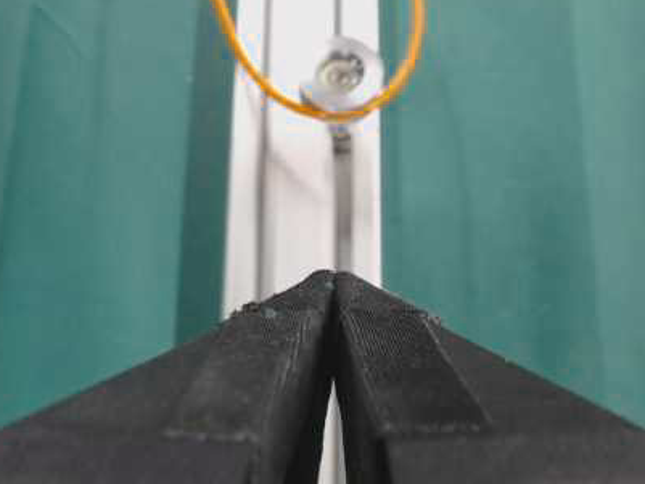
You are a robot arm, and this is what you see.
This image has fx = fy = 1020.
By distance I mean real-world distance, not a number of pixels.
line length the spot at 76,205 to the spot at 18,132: 47 mm
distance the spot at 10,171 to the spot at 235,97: 103 mm
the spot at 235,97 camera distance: 453 mm
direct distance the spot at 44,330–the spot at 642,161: 261 mm
